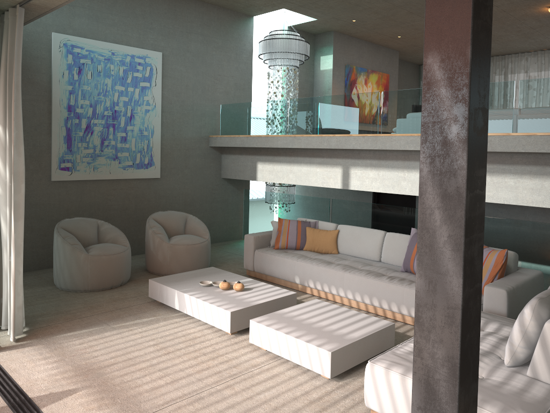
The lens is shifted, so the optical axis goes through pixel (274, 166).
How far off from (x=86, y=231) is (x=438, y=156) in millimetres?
5709

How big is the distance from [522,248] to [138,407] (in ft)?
15.0

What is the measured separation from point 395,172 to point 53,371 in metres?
4.42

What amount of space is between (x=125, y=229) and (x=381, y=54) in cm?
733

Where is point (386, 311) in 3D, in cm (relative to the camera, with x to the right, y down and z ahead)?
(117, 152, 497)

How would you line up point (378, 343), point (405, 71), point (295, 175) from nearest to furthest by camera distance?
1. point (378, 343)
2. point (295, 175)
3. point (405, 71)

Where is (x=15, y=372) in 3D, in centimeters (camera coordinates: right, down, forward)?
(-197, 156, 361)

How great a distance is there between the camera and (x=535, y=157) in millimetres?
5024

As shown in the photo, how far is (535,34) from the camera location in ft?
32.8

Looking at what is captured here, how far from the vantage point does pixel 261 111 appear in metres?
7.87

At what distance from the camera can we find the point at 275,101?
764 centimetres

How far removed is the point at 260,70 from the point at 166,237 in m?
4.37

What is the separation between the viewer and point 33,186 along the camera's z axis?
21.2ft

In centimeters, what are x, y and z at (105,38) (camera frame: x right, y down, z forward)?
(-254, -191, 709)

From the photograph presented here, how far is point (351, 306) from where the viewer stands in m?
5.33

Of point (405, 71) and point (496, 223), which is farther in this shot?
point (405, 71)

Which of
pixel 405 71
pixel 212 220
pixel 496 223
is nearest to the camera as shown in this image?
pixel 496 223

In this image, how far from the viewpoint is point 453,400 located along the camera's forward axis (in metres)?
1.16

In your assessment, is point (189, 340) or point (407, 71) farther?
point (407, 71)

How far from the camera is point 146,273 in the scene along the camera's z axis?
21.4ft

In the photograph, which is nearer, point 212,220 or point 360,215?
point 360,215

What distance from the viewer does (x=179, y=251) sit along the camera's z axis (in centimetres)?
638

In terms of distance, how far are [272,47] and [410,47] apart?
4292 mm
